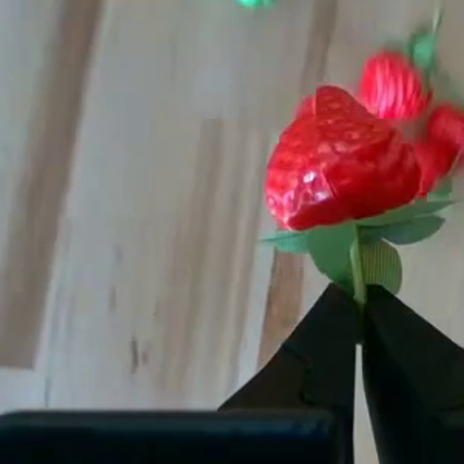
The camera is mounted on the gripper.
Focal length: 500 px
Question: If only the right half of the picture were kept, would the small red strawberry at (435, 154) be cropped out?
Answer: no

Question: Turn the photo upside down with a half-turn. Is the red fruit at (342, 171) then to the right or left of the small red strawberry at (435, 154)?
Answer: right

Question: Suppose a fan blew on the red fruit at (342, 171) from the side that faces the centre of the picture. Which way would it get pushed, right or left?
Answer: right

